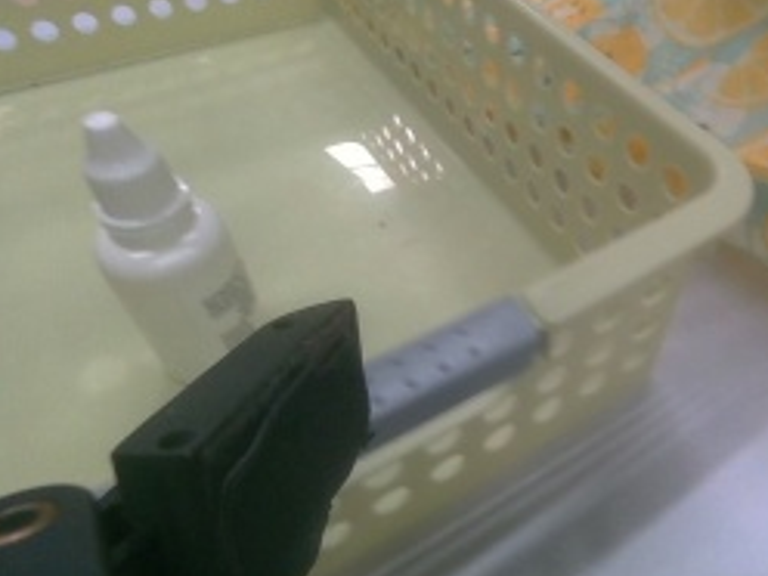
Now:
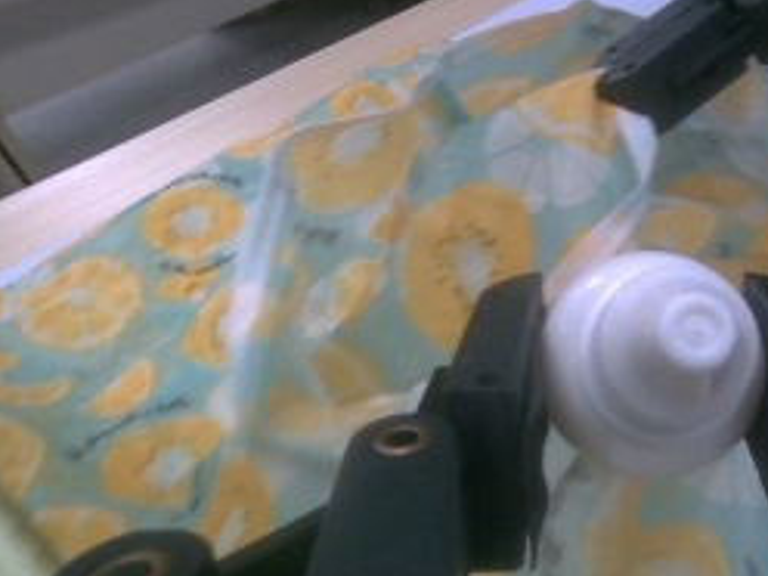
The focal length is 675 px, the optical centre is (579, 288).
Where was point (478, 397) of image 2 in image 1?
on the gripper
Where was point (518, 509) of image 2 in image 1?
on the gripper
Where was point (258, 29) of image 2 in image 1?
out of view
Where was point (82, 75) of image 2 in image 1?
out of view
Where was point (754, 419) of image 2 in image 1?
on the gripper
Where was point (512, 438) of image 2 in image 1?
on the gripper
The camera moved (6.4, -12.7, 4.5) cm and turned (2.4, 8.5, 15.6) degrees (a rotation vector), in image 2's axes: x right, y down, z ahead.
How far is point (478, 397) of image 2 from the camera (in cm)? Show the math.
In image 1: it moves with the camera, so can't triangulate
Depth by eye ≈ 7.3 cm
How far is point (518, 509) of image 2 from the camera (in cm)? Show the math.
In image 1: it moves with the camera, so can't triangulate
Depth by eye ≈ 7.6 cm
